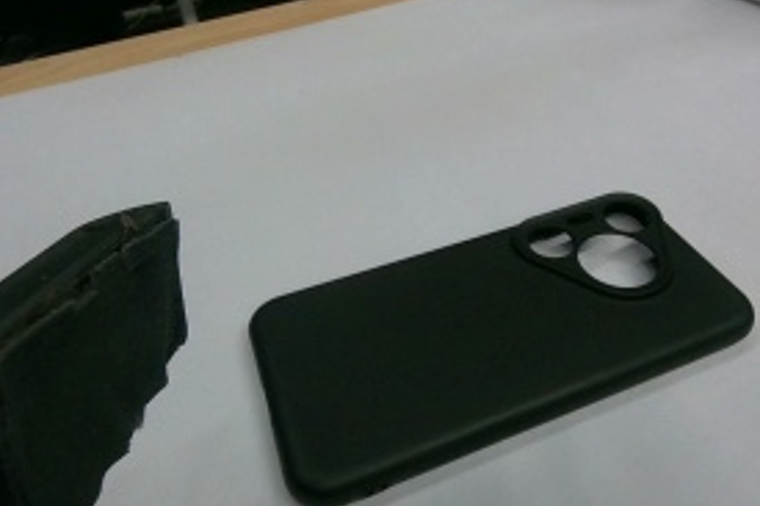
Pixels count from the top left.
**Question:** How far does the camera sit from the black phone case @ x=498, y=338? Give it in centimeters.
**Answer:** 19.7 cm

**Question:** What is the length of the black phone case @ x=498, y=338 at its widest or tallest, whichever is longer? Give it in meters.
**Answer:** 0.161 m

